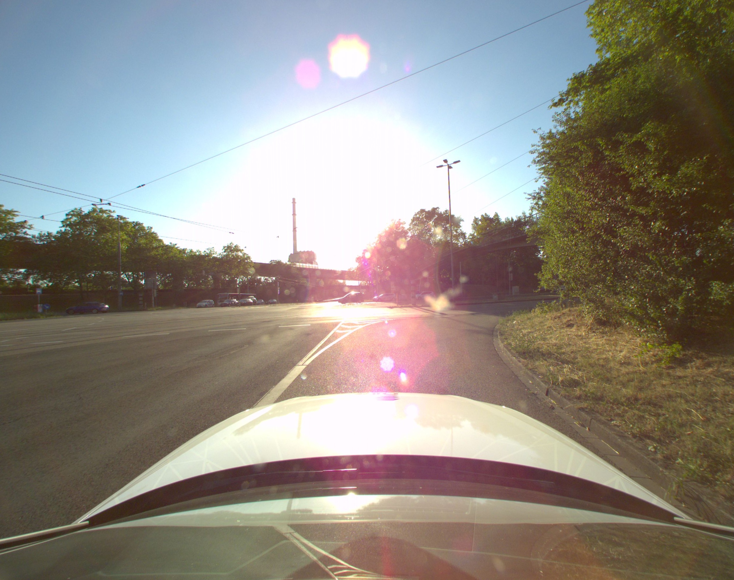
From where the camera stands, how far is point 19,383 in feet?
16.8

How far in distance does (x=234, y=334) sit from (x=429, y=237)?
61217mm

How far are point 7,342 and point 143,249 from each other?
5049 centimetres

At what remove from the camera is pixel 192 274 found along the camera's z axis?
57056 millimetres

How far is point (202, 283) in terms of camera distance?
65147mm

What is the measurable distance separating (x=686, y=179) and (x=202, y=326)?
17381 mm

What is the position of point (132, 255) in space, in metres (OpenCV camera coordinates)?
(-43.92, -5.86, 50.39)

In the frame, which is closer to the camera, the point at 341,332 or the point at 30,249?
the point at 341,332

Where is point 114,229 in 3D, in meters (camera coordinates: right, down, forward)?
(-46.58, -10.54, 49.60)

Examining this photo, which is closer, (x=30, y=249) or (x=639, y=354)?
(x=639, y=354)

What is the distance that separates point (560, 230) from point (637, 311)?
346 centimetres

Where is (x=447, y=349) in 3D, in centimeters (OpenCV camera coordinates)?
(198, 158, 720)

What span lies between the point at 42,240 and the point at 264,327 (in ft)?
231

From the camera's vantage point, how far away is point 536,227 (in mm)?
11499

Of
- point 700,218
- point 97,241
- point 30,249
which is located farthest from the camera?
point 30,249

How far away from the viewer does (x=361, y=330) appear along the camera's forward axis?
35.7ft

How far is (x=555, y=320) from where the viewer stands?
9.50 meters

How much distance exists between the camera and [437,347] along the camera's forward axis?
7.41 meters

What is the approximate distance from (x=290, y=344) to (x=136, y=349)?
466 centimetres

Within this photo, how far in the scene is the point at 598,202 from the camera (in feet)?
18.1

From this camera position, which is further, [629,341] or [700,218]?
[629,341]

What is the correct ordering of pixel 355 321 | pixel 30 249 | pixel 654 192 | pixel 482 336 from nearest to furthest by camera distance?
1. pixel 654 192
2. pixel 482 336
3. pixel 355 321
4. pixel 30 249

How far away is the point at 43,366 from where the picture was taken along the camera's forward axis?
633 cm
